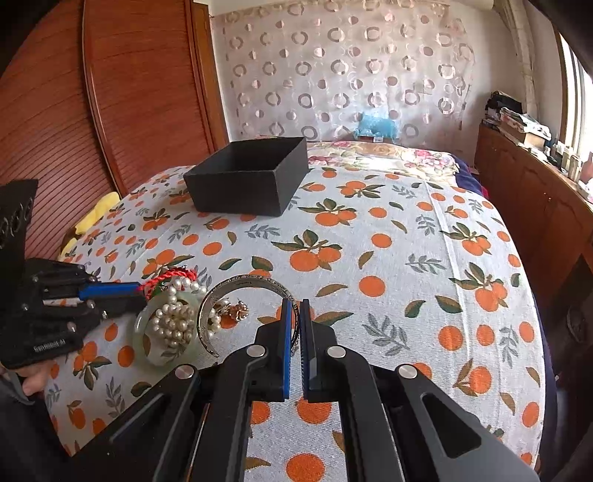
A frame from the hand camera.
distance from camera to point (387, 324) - 14.6 centimetres
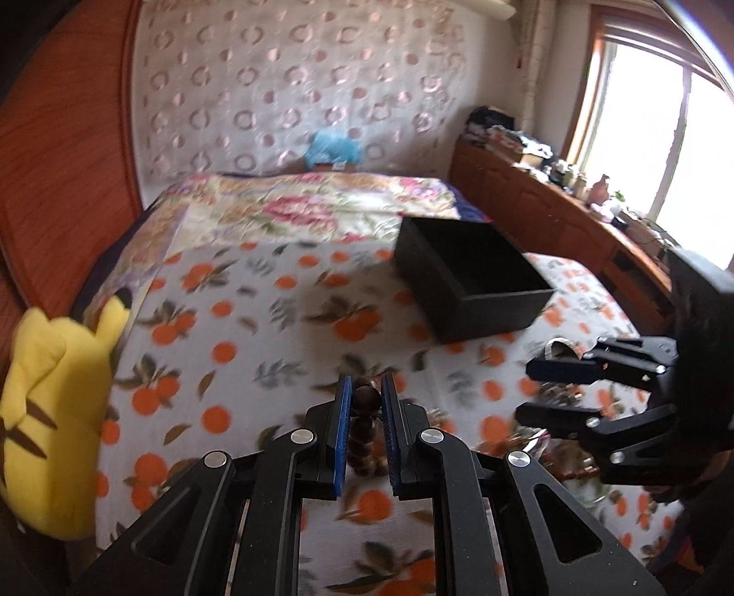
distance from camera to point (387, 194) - 122.3 centimetres
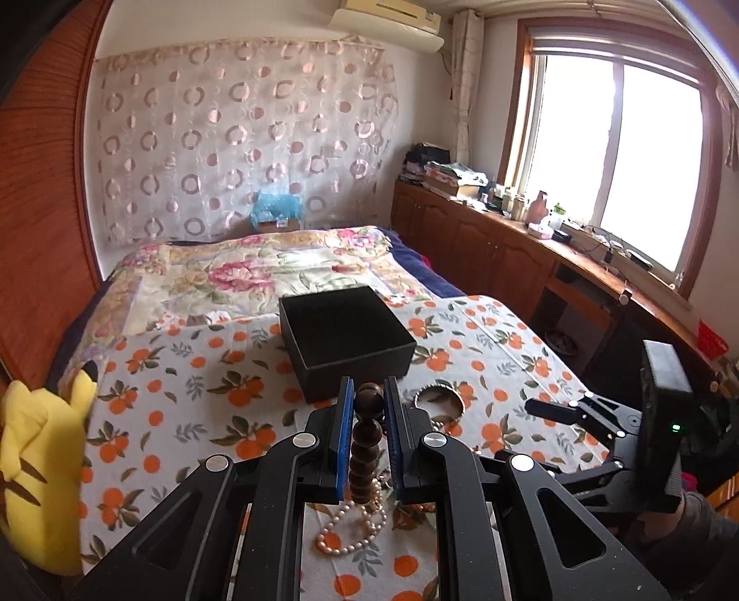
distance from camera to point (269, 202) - 186.0 centimetres
